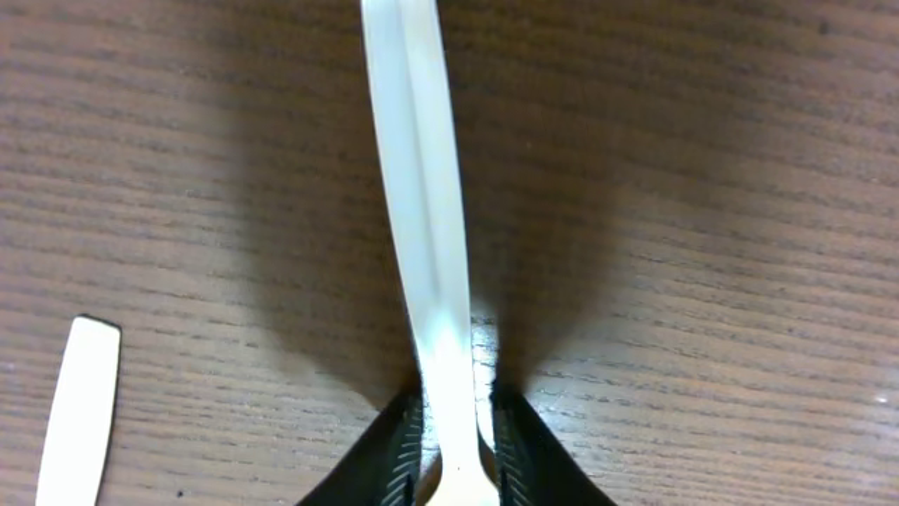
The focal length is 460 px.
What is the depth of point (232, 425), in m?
0.097
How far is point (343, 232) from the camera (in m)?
0.078
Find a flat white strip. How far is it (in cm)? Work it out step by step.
Location: (77, 408)
Edge pixels: (51, 409), (112, 420)
Size in the image = sqrt((112 - 51)**2 + (420 - 409)**2) = 62 px
Real size ~ 1.2 cm
Distance = focal length * real size / size in the image = 460 * 1.2 / 62 = 8.9 cm
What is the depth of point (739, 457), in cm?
10.2
